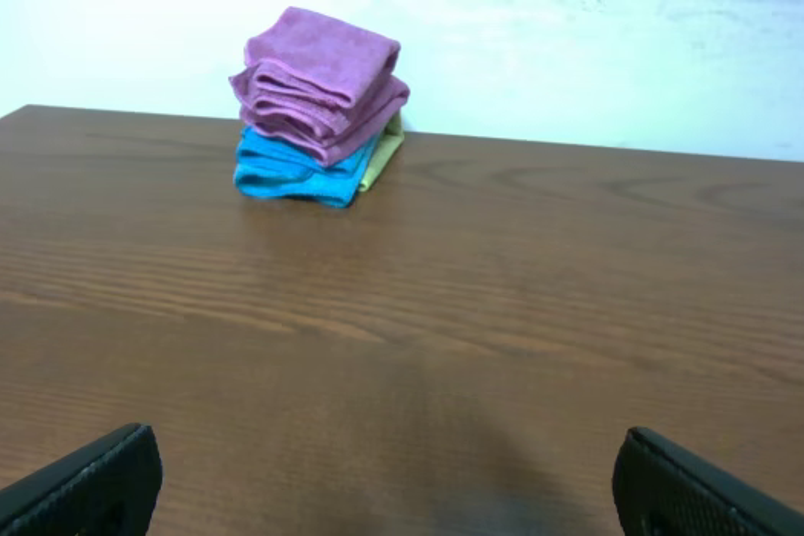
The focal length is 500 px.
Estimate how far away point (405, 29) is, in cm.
56.6
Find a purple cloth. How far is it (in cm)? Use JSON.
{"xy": [320, 92], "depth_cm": 40.4}
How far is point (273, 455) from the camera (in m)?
0.26
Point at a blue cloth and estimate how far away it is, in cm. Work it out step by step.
Location: (279, 173)
Opposite edges: (238, 164), (363, 171)
Size in pixels = √((363 - 238)² + (171 - 164)²) = 125 px
Real size ≈ 11.5 cm
Distance = focal length · real size / size in pixels = 500 · 11.5 / 125 = 46.0 cm
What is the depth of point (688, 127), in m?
0.58
